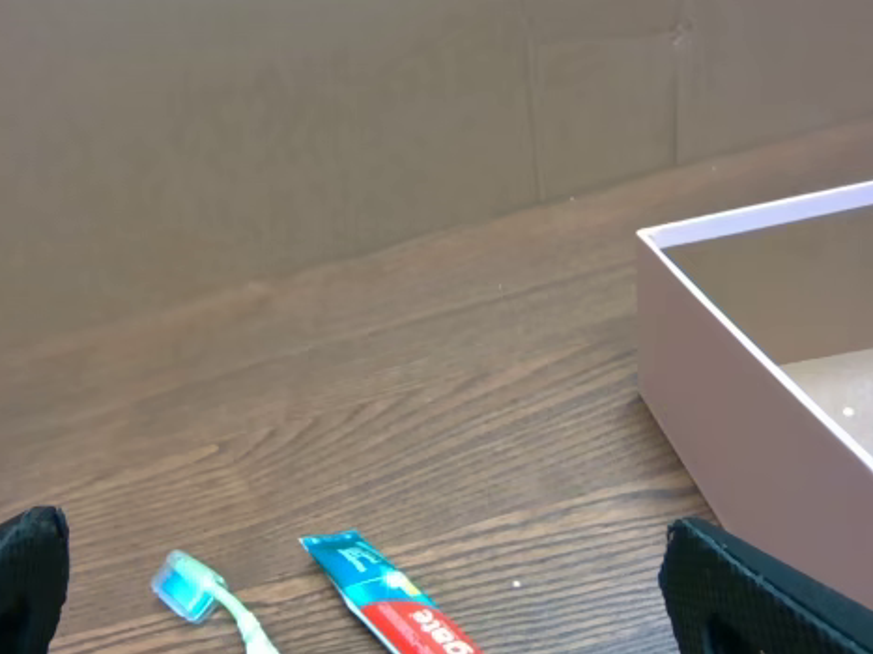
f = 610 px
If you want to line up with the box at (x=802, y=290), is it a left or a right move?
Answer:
right
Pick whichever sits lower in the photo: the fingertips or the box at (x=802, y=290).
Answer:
the fingertips
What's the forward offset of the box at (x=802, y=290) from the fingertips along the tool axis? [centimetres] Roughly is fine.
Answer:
22
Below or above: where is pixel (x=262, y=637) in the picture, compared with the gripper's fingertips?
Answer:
below
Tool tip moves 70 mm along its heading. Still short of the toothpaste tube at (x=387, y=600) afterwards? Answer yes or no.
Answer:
yes
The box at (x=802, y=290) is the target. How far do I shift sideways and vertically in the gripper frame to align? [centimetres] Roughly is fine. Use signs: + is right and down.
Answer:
22, 5
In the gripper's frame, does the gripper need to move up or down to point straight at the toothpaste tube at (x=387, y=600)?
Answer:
down
